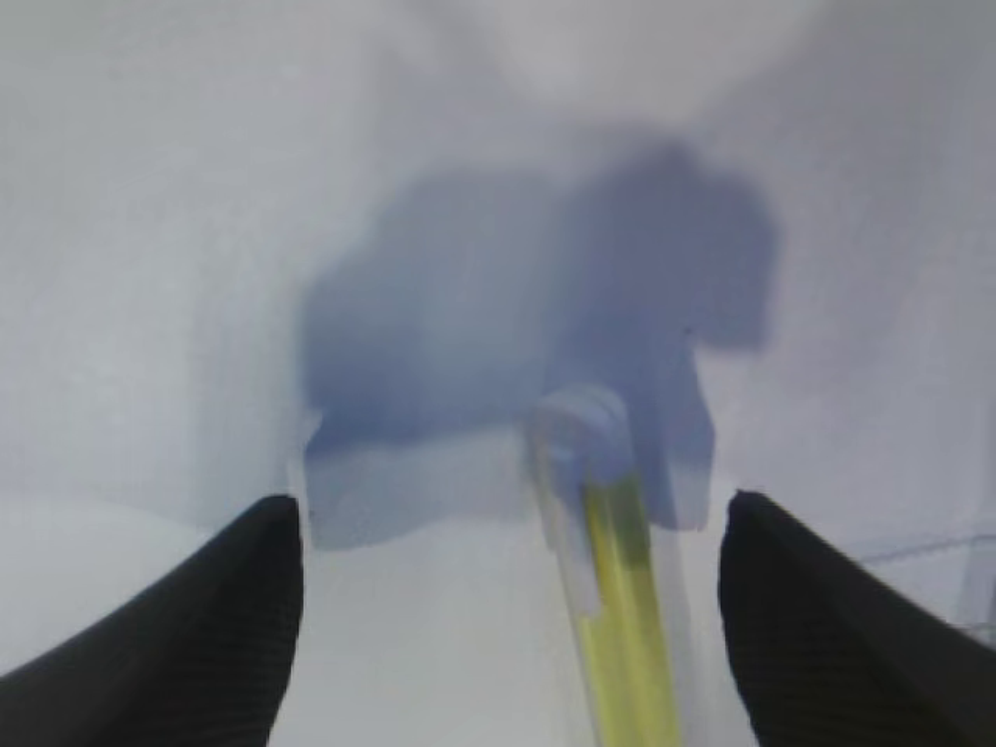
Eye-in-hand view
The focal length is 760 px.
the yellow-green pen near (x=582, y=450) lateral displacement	right by 0.011 m
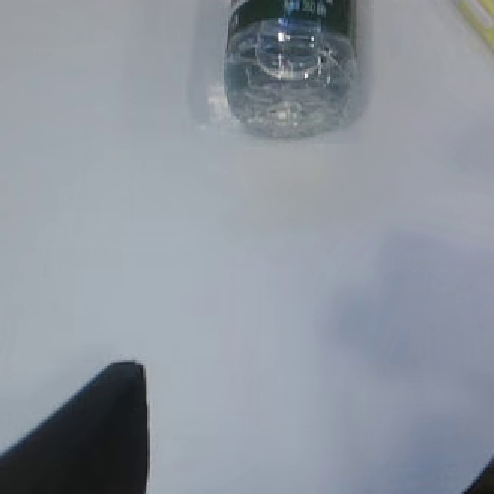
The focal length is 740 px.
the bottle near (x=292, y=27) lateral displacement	left by 0.013 m
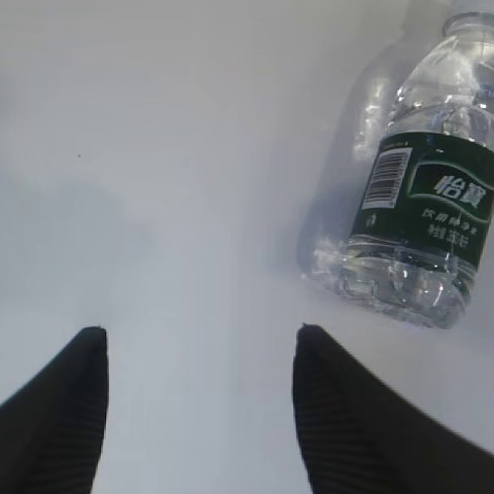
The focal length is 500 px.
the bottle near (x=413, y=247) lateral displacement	right by 0.097 m
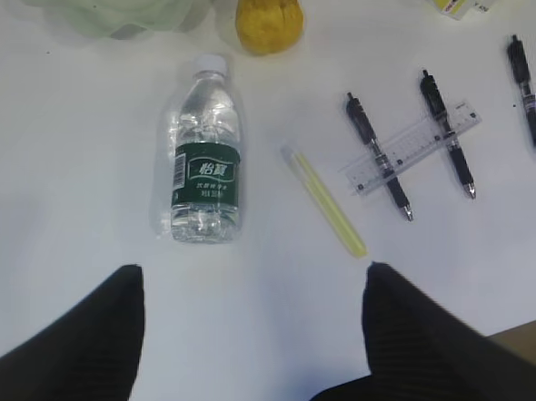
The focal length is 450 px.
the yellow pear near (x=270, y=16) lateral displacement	right by 0.019 m
